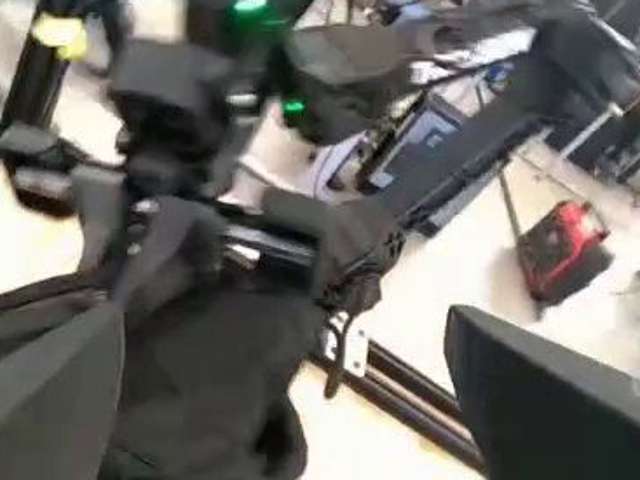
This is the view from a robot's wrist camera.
Identify whichever of pixel x=571, y=479 and pixel x=422, y=437 lies farther from the camera.
Answer:
Pixel x=422, y=437.
Between pixel x=438, y=458 and pixel x=551, y=320, how much farther out is the latter in cm?
Answer:
258.7 cm.
Guess how far pixel x=206, y=304 is from the lens. [cm]
Answer:
28.7 cm.
I need to know which of pixel x=47, y=20 and pixel x=262, y=199 is farther from the camera.
Answer:
Pixel x=47, y=20.
Judging from the image, how far is pixel x=47, y=20 from pixel x=551, y=320 in cm?
Answer:
318.4 cm.
What distance is there between pixel x=206, y=304 and pixel x=262, y=199 in cm?
Answer:
6.1 cm.
